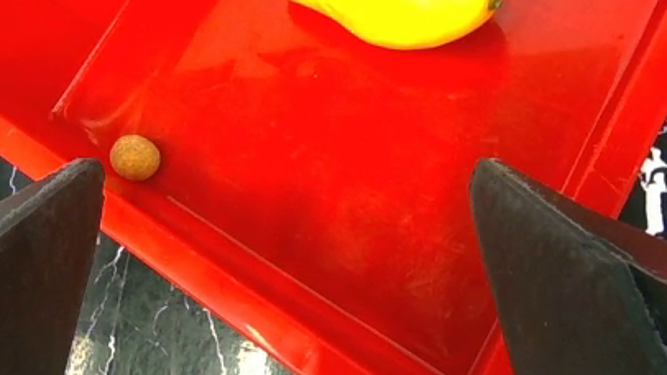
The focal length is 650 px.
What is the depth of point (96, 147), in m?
0.343
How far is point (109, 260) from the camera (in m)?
0.320
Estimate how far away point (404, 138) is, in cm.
29.3
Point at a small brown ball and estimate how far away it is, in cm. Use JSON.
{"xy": [133, 155], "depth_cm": 31.2}
